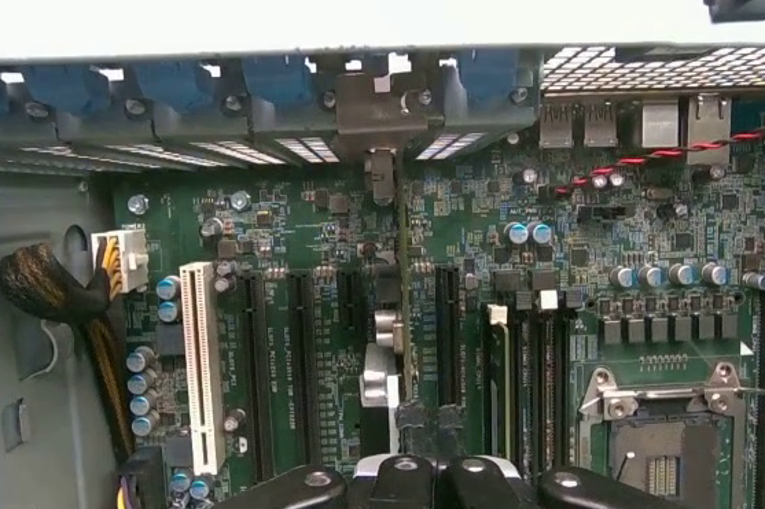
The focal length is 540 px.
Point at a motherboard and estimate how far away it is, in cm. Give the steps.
Location: (488, 308)
Endpoints: (127, 319), (761, 329)
Span in the image = sqrt((761 - 127)^2 + (329 - 319)^2) = 634 px
Physical span: about 27.6 cm
Depth = focal length * physical span / span in the image = 540 * 27.6 / 634 = 23.5 cm
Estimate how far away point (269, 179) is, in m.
0.22
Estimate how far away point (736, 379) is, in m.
0.24
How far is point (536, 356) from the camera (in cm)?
23.1
